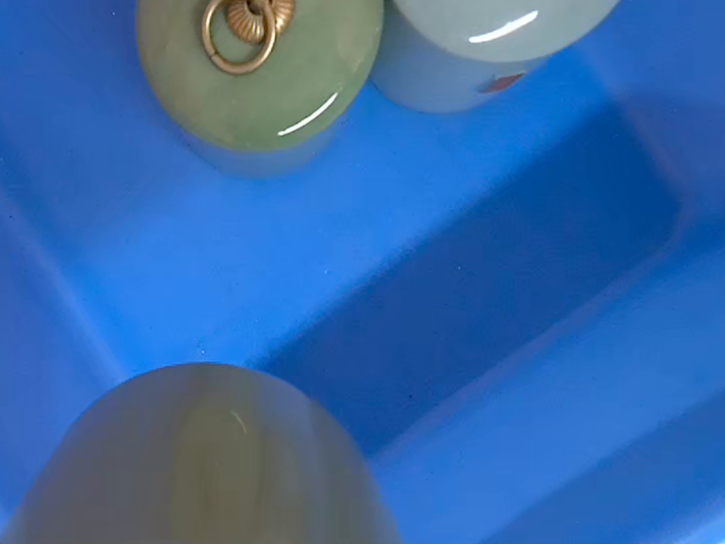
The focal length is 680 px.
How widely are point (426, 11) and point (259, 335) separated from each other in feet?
0.479

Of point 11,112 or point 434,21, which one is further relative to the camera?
point 11,112

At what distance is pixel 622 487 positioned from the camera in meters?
0.230

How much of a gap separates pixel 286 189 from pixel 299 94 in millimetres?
92

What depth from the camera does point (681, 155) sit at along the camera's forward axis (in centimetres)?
32.5

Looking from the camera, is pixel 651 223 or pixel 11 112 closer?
pixel 11 112

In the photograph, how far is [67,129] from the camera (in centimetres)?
29.8

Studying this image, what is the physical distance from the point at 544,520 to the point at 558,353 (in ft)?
0.326

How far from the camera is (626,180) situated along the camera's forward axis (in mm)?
330

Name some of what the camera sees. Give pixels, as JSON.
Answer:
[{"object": "dark green tea canister", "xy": [212, 517]}]

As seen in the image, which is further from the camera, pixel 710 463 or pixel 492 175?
pixel 492 175

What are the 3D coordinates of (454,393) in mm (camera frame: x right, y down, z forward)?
(36, 51, 324)

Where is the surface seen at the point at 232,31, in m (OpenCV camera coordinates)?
(-0.041, -0.069, 0.214)

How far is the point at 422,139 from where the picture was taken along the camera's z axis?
319mm

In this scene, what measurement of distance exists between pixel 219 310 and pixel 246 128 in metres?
0.108

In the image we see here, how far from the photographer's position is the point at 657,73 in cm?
31.5

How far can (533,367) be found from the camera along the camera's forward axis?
32.2 centimetres

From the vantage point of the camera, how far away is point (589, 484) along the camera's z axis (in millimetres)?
239
